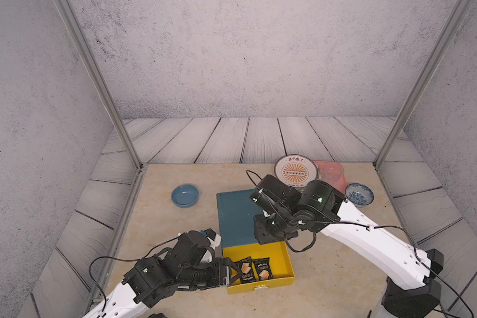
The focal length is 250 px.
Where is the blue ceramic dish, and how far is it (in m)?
(185, 195), 1.102 m
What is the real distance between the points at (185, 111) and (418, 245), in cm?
108.0
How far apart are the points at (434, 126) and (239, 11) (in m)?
0.78
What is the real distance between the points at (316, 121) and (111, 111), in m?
0.85
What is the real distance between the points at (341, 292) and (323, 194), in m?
0.56
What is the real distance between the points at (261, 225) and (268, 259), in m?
0.22
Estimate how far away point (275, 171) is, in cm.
116.6
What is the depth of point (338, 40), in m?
0.85
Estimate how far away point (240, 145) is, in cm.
119.3
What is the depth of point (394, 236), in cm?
44.1
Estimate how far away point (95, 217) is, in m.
0.91
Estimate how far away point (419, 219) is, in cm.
98.7
